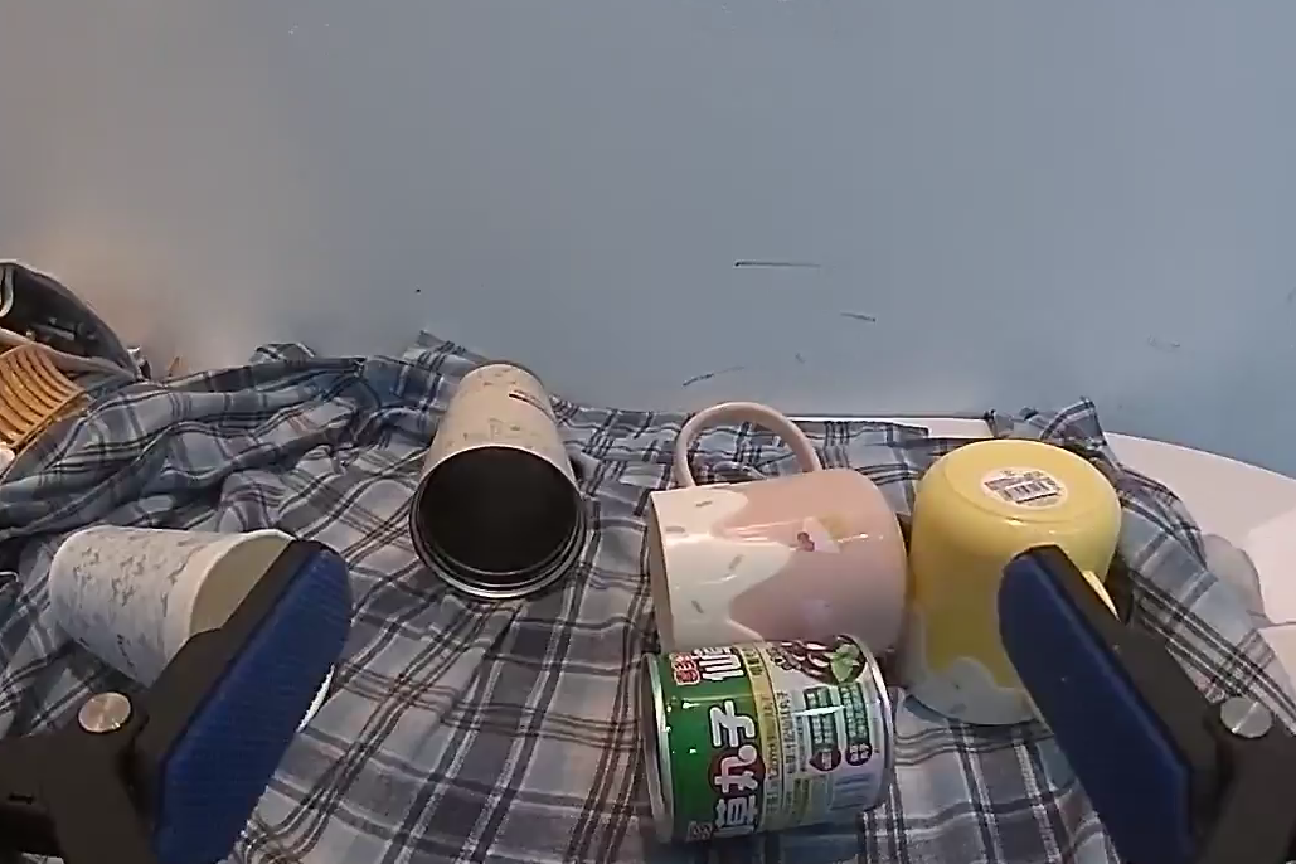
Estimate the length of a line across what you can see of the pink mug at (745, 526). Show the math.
True size ~ 9.6 cm
Endpoints: (646, 526), (899, 528)
Size in pixels = sqrt((899 - 646)**2 + (528 - 526)**2) = 253 px
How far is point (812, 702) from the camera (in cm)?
20.8
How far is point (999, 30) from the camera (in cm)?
46.6
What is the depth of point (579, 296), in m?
0.560
